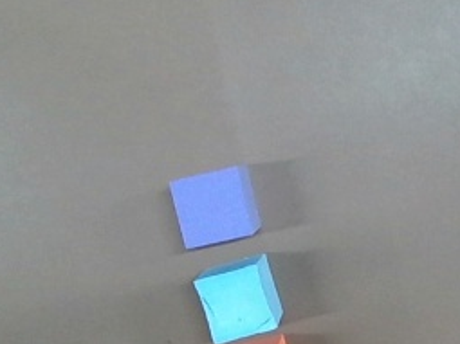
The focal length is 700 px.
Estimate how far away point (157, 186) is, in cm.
65.3
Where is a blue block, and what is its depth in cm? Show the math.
Pixel: (239, 292)
Edges: (229, 264), (250, 335)
Span in the image = sqrt((250 - 229)^2 + (335 - 264)^2) = 74 px
True span ≈ 6.5 cm
Distance = focal length * true span / span in the image = 700 * 6.5 / 74 = 61.5 cm
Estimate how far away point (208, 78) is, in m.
0.63
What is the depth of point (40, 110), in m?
0.64
